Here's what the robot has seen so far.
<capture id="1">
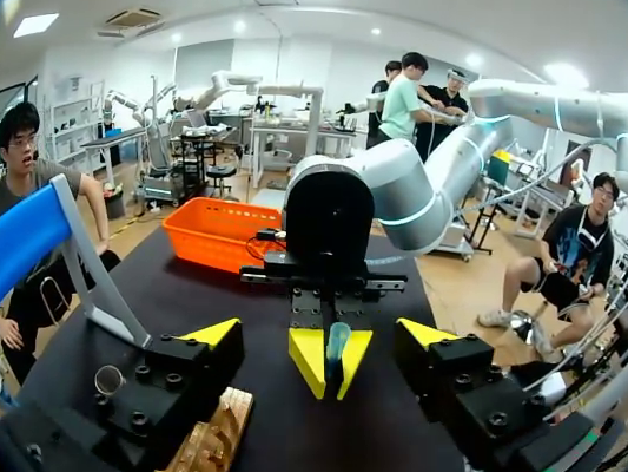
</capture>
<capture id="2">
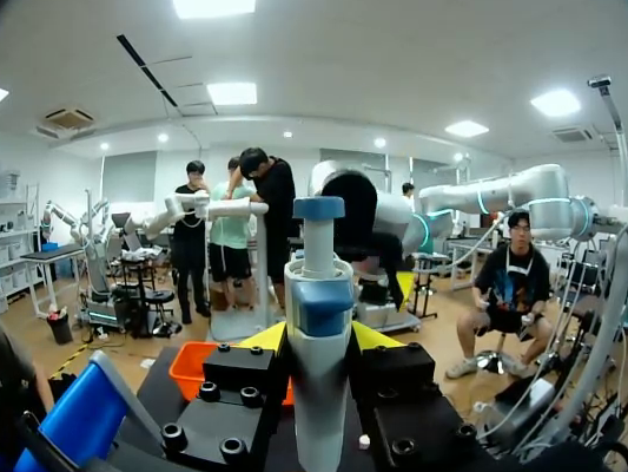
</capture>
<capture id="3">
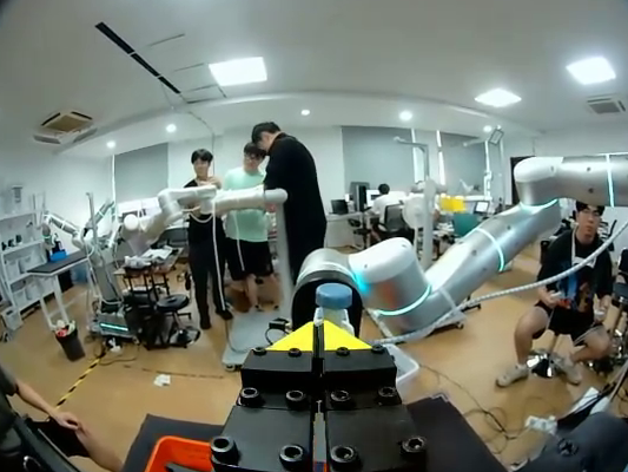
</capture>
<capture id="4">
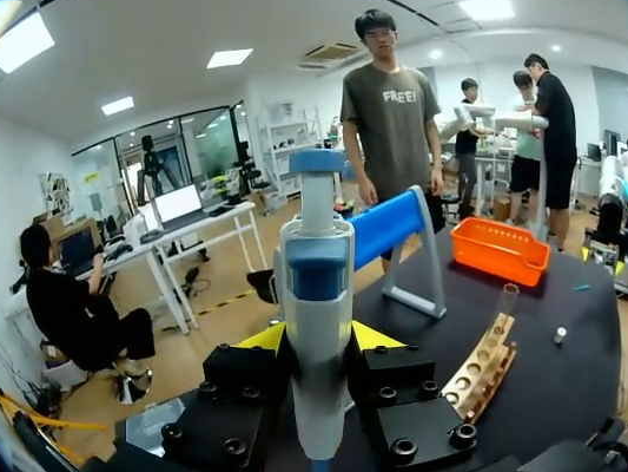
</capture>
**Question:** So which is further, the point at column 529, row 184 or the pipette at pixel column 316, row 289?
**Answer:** the point at column 529, row 184

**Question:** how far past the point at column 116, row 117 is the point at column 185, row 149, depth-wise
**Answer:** 1.453 m

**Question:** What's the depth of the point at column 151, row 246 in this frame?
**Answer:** 1.375 m

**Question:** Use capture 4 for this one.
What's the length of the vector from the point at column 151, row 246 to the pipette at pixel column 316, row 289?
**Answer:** 1.669 m

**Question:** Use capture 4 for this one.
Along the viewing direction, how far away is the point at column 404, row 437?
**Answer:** 0.047 m

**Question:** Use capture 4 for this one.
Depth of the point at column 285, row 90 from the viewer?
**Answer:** 4.431 m

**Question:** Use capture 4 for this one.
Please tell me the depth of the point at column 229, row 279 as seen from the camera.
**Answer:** 2.371 m

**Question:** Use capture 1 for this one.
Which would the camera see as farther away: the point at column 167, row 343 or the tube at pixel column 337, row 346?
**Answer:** the tube at pixel column 337, row 346

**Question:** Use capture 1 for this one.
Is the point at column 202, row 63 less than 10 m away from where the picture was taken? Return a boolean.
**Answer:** true

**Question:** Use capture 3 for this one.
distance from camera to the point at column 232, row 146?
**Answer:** 4.523 m

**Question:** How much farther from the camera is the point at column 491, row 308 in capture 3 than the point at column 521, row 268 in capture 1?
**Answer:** 0.933 m

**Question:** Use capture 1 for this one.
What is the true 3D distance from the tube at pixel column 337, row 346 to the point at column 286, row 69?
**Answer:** 5.422 m

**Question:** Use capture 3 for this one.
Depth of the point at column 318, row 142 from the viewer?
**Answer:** 4.979 m

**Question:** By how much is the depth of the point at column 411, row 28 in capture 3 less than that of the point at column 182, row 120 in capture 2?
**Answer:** 1.645 m

